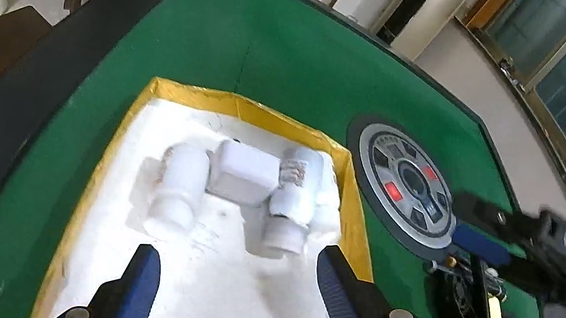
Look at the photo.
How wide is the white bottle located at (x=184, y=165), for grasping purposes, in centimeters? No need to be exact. 3 centimeters
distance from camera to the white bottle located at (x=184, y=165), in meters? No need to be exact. 0.22 meters
